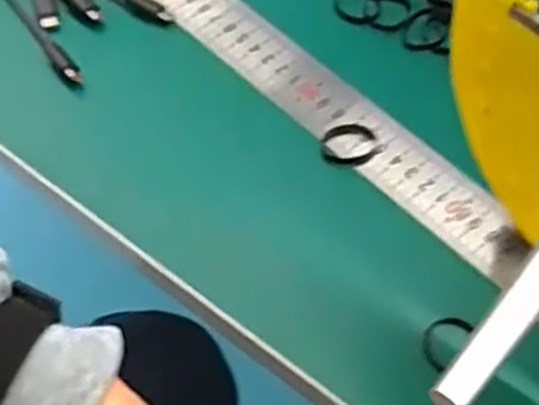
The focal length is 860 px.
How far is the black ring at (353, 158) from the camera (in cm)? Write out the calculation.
Edge pixels: (319, 147), (381, 147)
Physical size ≈ 3.1 cm
Apparent size = 381 − 319 = 62 px
Distance = focal length × physical size ÷ apparent size = 860 × 3.1 ÷ 62 = 43.0 cm
